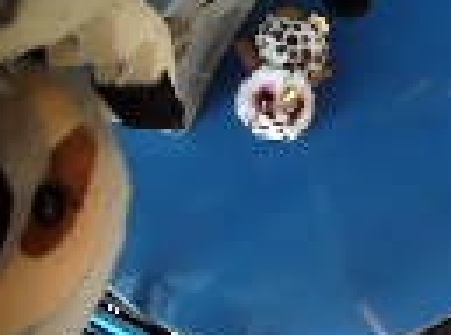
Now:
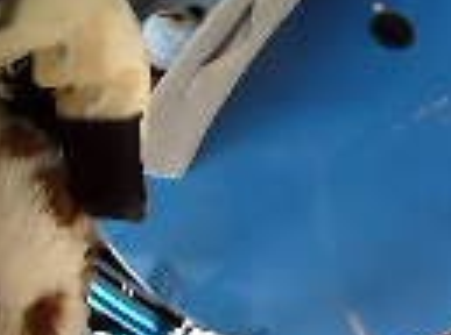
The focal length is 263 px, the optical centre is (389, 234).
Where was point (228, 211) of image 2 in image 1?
[197, 211]
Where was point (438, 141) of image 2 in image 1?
[415, 108]
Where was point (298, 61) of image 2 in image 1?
hidden
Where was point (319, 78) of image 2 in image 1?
hidden
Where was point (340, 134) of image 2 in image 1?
hidden
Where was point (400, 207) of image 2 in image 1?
[381, 183]
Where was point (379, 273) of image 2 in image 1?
[368, 258]
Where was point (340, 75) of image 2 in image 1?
hidden
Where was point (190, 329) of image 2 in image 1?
out of view
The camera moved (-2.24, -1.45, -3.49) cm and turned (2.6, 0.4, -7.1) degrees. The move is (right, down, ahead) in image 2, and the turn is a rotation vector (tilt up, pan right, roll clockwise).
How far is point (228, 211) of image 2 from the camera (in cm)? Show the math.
Match in image 1: (197, 211)
Lens distortion: too large to triangulate
Depth ≈ 31.5 cm
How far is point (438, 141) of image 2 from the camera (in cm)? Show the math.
Match in image 1: (415, 108)
Lens distortion: too large to triangulate
Depth ≈ 41.7 cm
